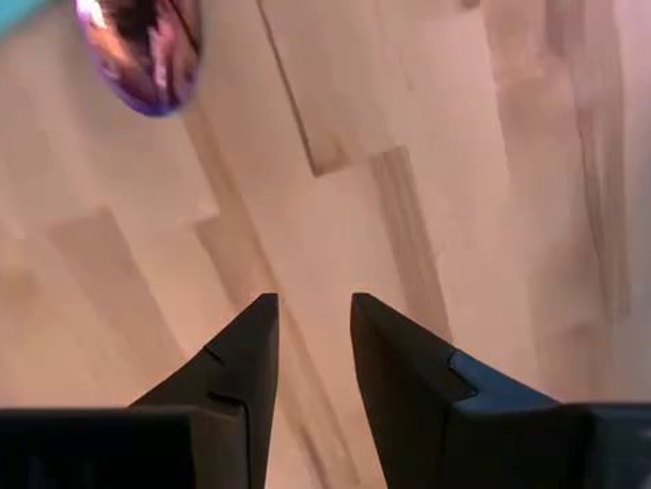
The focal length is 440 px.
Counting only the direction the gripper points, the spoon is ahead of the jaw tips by 6.6 centimeters.
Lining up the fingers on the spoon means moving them 5.8 centimeters left and 7.0 centimeters up.
